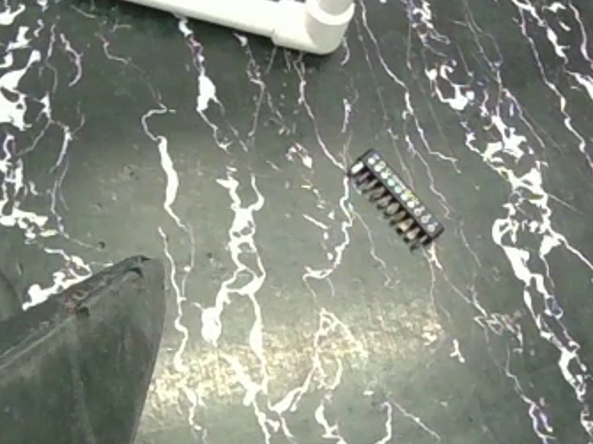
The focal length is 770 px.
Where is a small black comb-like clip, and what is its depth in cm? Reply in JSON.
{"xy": [411, 220], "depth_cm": 53.2}
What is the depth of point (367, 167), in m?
0.54
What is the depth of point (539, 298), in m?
0.55
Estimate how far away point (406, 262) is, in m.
0.52
